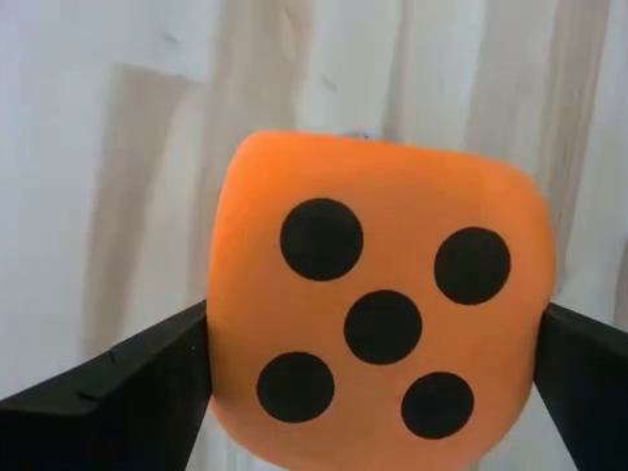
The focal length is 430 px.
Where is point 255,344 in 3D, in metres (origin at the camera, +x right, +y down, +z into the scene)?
(-0.012, 0.023, 0.091)

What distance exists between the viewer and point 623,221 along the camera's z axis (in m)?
0.25

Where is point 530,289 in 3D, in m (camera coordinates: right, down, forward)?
(0.047, 0.012, 0.090)

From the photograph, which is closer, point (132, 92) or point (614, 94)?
point (132, 92)

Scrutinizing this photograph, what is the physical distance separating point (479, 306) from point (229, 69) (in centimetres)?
16.4

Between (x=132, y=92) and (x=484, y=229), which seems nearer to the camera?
(x=484, y=229)

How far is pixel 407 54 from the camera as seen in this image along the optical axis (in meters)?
0.21

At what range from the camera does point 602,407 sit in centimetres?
7.4

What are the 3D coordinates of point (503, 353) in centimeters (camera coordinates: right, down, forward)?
(4.2, 2.6, 9.2)

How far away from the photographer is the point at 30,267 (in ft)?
0.65

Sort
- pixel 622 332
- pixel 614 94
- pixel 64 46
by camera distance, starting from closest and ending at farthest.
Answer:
pixel 622 332, pixel 64 46, pixel 614 94

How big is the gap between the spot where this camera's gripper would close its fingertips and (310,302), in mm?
26

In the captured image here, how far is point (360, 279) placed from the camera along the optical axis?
0.292 feet

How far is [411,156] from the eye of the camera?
3.47 inches

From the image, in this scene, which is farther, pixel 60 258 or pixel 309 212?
pixel 60 258

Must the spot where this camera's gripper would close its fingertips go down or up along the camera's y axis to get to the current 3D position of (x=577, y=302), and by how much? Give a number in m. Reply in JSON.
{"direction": "down", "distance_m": 0.021}

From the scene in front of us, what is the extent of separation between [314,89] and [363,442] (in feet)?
0.54

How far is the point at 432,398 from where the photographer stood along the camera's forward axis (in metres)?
0.09

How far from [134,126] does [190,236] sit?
5.6cm

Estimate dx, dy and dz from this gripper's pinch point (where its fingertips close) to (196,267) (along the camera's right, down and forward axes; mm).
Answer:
(-72, -4, 100)

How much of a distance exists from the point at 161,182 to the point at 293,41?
0.303 feet

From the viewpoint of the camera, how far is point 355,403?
0.09 metres

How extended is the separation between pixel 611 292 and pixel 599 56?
14.0 centimetres

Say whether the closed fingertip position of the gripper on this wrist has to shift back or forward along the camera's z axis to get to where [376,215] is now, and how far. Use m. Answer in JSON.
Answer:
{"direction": "back", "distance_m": 0.021}

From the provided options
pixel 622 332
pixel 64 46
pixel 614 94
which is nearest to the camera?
pixel 622 332

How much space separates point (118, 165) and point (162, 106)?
0.03 m

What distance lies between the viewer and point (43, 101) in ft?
0.62
